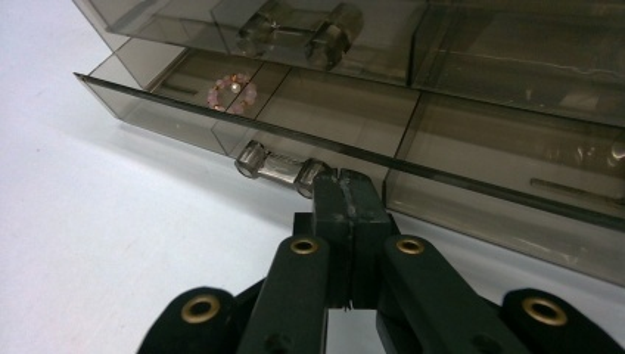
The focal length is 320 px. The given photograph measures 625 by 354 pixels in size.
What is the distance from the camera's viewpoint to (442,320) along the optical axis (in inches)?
1.81

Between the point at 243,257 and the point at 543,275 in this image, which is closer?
the point at 543,275

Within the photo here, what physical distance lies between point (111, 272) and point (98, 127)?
9.3 centimetres

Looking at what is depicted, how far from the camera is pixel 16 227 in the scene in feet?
0.48

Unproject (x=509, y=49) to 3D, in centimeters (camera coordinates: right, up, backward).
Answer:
(4.7, 3.0, -7.5)

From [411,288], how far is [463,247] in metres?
0.06

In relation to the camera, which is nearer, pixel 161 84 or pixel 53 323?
pixel 53 323

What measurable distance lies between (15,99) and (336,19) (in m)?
0.23

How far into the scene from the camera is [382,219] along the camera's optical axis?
0.07 m

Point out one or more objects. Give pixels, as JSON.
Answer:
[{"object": "bottom drawer", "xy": [243, 111]}]

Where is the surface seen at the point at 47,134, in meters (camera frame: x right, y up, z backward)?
(-0.151, 0.024, -0.181)

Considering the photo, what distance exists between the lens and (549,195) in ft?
0.36

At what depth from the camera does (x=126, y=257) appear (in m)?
0.13

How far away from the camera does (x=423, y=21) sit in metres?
0.08

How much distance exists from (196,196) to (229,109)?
0.05m

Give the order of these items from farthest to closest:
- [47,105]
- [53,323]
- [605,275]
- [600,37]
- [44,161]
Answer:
1. [47,105]
2. [44,161]
3. [53,323]
4. [605,275]
5. [600,37]

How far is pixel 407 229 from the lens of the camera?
105 mm

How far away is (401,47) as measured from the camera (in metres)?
0.09
